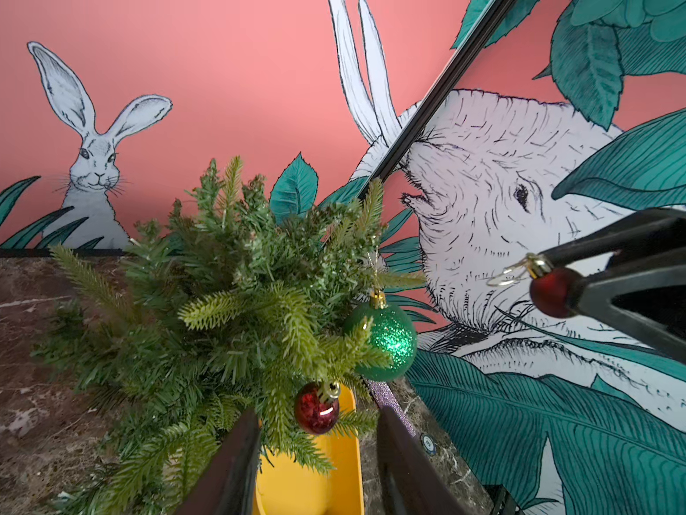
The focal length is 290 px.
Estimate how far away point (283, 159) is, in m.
0.67
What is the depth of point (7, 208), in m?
0.45
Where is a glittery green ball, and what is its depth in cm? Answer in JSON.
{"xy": [392, 331], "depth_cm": 21.0}
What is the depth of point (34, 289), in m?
0.44
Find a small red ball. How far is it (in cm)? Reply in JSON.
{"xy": [549, 287], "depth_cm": 16.0}
